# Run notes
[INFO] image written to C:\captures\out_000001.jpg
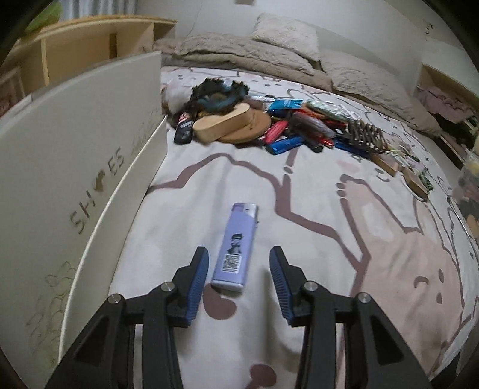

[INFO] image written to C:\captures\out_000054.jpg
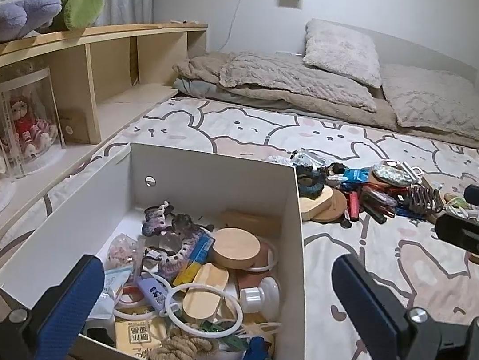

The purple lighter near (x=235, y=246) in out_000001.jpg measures 2.2 cm across.
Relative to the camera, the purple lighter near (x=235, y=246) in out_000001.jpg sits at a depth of 12.7 cm.
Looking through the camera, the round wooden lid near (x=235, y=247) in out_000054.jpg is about 34.6 cm away.
